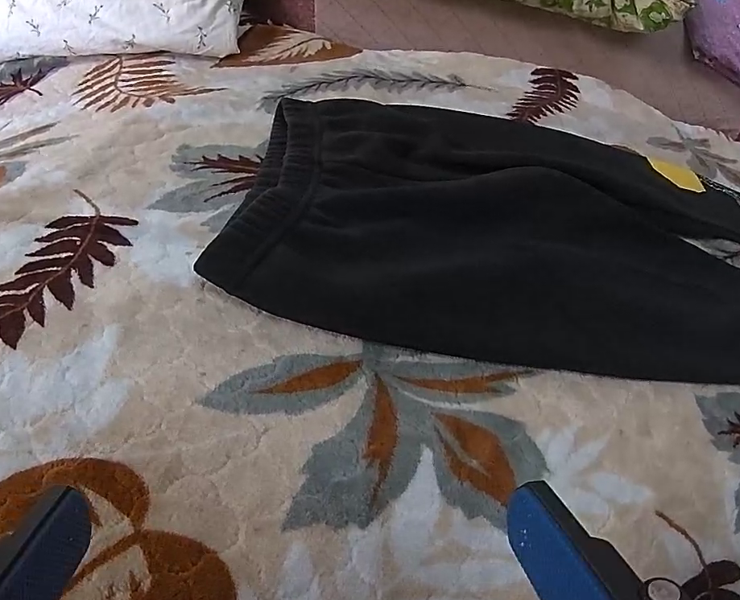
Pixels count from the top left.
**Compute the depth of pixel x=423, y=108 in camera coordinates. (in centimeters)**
40.2 centimeters

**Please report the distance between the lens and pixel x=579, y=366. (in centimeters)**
25.3 centimeters

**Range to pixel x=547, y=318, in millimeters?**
265 millimeters

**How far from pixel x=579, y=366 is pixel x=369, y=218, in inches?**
5.8 inches

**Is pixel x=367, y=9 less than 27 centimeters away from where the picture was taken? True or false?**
false

